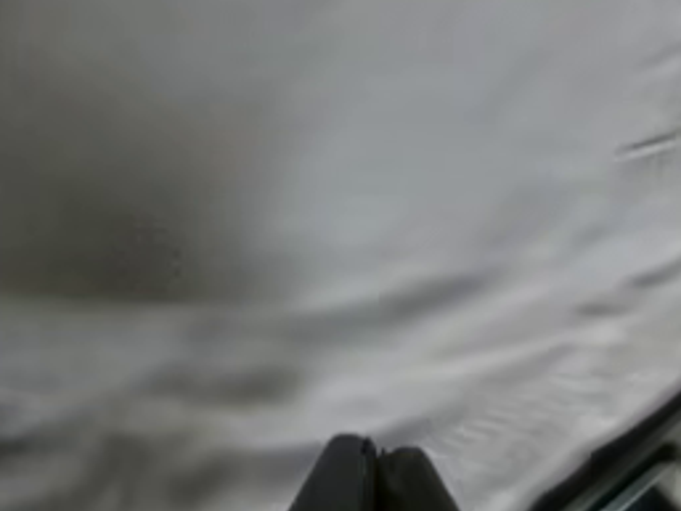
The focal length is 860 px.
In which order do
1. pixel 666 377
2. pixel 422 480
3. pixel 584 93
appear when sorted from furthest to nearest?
1. pixel 666 377
2. pixel 584 93
3. pixel 422 480

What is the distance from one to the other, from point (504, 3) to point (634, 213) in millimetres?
90

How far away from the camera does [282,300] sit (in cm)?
15.7

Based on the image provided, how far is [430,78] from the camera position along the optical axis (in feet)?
0.464

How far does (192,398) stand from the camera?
16.0cm

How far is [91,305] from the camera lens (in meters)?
0.133

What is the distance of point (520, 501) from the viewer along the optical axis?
0.287 meters

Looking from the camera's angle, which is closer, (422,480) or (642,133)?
(422,480)

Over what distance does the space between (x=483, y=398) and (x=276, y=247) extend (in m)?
0.101

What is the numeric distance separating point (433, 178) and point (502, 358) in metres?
0.076

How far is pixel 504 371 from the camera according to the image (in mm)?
223

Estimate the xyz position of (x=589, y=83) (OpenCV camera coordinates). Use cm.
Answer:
(5.0, -3.4, 16.7)

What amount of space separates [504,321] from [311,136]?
0.296ft

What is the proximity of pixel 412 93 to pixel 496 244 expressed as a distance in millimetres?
54

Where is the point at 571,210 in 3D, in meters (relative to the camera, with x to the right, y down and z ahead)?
(0.052, -0.010, 0.192)

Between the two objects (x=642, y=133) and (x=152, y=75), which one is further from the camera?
(x=642, y=133)

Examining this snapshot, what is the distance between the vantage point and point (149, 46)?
110mm

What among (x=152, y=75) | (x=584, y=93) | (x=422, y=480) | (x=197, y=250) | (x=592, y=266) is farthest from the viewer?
(x=592, y=266)

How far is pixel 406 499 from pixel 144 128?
6.4 centimetres

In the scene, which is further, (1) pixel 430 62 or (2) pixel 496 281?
(2) pixel 496 281

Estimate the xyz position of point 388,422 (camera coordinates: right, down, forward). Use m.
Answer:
(0.012, 0.039, 0.206)

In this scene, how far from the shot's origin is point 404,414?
0.683 feet

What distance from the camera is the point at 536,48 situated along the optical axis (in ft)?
0.499
